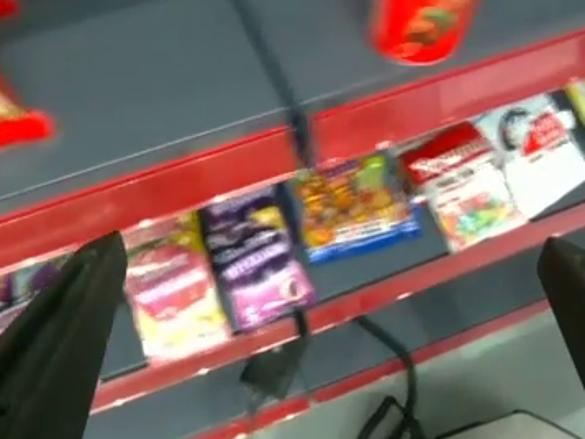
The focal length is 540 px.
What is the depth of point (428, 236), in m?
0.78
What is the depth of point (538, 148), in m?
0.79
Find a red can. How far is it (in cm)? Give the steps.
Position in the image: (425, 0)
Edges: (374, 18), (471, 18)
Apparent size = 471 - 374 = 97 px
Physical size ~ 6.3 cm
Depth = focal length * physical size / apparent size = 540 * 6.3 / 97 = 35.1 cm
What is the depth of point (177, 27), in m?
0.39
